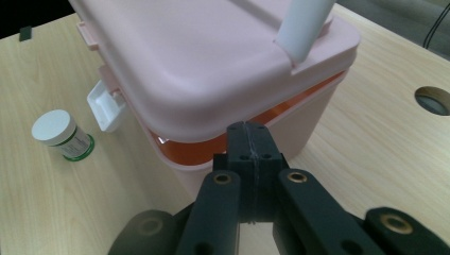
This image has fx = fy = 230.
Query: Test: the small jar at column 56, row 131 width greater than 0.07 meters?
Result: no
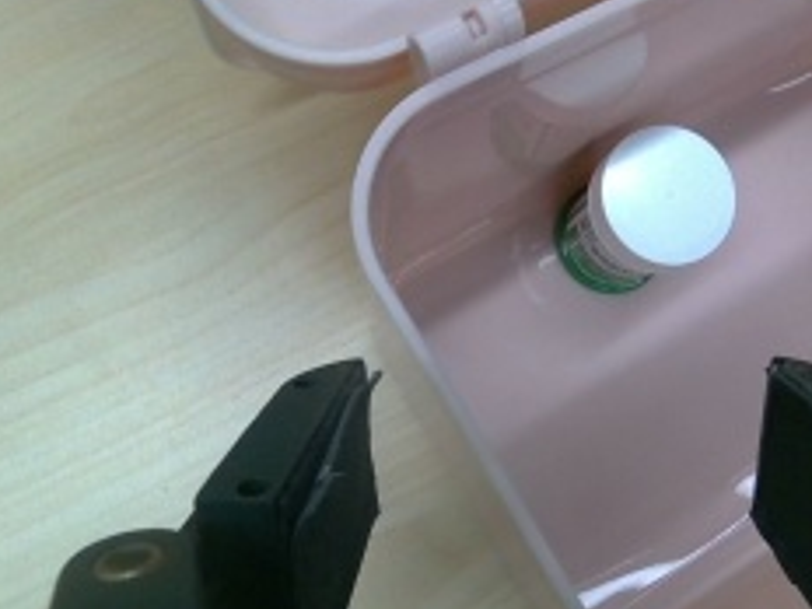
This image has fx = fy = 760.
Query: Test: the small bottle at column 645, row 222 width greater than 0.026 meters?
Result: yes
